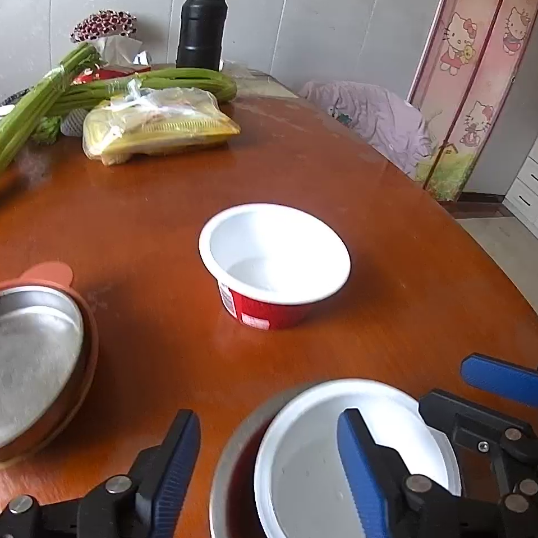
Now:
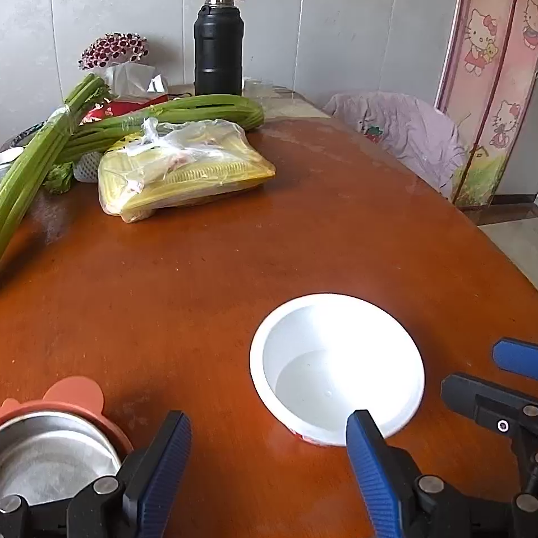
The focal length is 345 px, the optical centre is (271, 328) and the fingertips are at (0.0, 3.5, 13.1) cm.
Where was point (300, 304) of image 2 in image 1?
[249, 209]
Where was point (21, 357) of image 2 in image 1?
[1, 264]
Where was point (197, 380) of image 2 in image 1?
[155, 275]
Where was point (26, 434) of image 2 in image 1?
out of view
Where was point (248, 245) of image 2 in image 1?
[210, 185]
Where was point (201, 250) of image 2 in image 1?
[168, 187]
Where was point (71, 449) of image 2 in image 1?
[39, 322]
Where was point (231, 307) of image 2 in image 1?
[190, 225]
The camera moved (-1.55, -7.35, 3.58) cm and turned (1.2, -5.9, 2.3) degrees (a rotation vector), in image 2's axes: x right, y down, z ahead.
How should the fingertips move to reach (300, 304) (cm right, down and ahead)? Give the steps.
In image 1: (249, 209)
Lens distortion: too large to triangulate
Depth ≈ 23.1 cm
Right of the camera = (x − centre x) × depth ÷ focal length = (300 − 271) × 23.1 ÷ 345 = 1.9 cm
Down from the camera = (y − centre y) × depth ÷ focal length = (304 − 328) × 23.1 ÷ 345 = -1.6 cm
Offset = (right, down, depth) − fingertips = (1.9, -1.6, 23.1) − (0.0, 3.5, 13.1) = (1.9, -5.1, 10.0) cm
Between the fingers? no
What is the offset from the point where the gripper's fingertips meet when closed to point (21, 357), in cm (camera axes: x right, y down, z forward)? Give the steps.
In image 1: (1, 264)
Lens distortion: too large to triangulate
Depth ≈ 25.2 cm
Right of the camera ≈ -22.7 cm
Down from the camera ≈ 2.6 cm
Offset = (right, down, depth) − fingertips = (-22.7, 2.6, 25.2) − (0.0, 3.5, 13.1) = (-22.7, -0.9, 12.1) cm
Between the fingers? no
